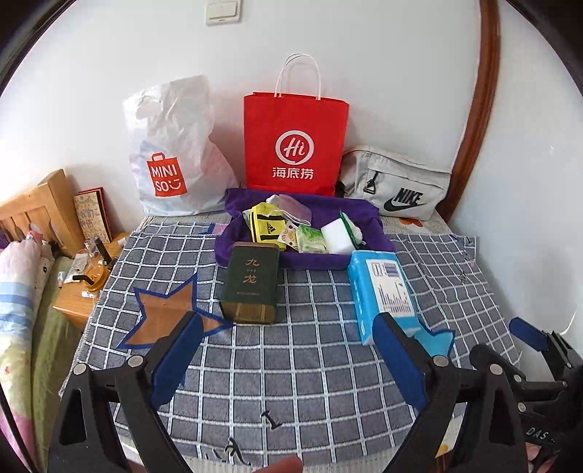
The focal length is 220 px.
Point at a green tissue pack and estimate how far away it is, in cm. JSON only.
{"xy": [310, 238], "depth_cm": 43.6}
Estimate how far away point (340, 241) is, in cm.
42.8
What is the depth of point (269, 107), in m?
0.398
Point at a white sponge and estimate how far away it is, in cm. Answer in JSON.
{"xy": [336, 237], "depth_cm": 43.8}
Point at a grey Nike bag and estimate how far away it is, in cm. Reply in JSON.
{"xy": [396, 185], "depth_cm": 52.0}
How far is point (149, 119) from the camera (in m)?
0.306
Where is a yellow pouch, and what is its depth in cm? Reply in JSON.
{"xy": [265, 227], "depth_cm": 44.4}
